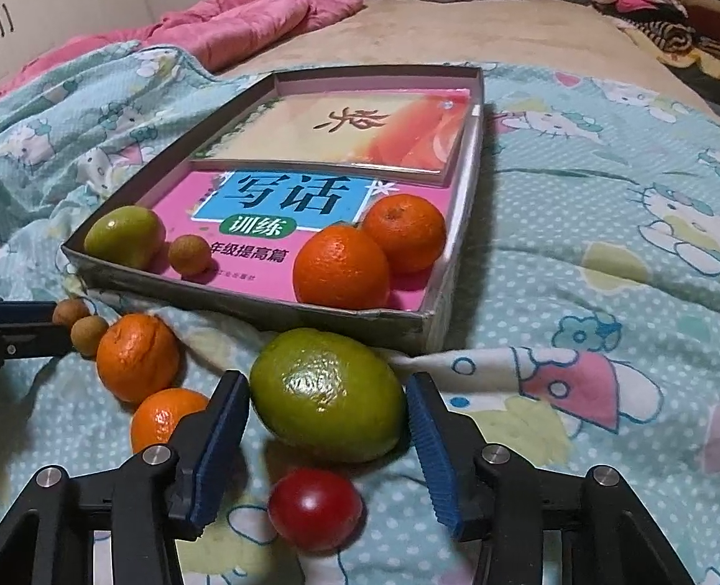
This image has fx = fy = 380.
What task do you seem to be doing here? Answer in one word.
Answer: Picking
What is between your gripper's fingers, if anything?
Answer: A large green fruit
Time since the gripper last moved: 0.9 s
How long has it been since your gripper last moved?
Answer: It has been 0.9 s since my gripper last moved.
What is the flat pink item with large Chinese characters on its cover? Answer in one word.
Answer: Book
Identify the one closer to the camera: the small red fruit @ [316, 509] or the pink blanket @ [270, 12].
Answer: the small red fruit
